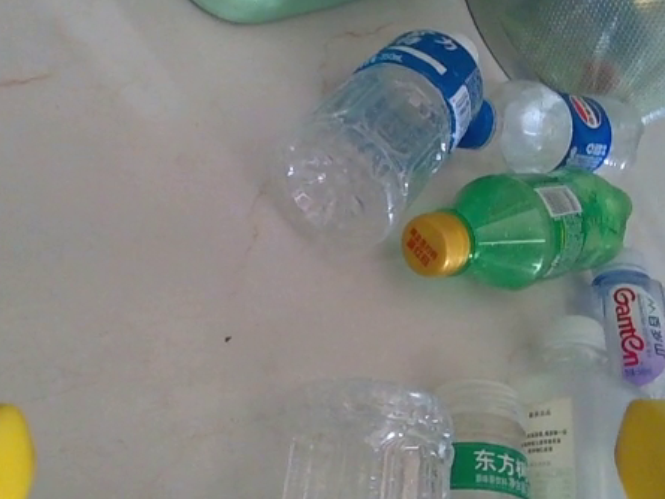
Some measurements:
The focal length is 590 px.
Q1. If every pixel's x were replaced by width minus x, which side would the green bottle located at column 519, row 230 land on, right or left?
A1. left

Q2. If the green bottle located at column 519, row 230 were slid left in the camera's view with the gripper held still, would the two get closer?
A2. yes

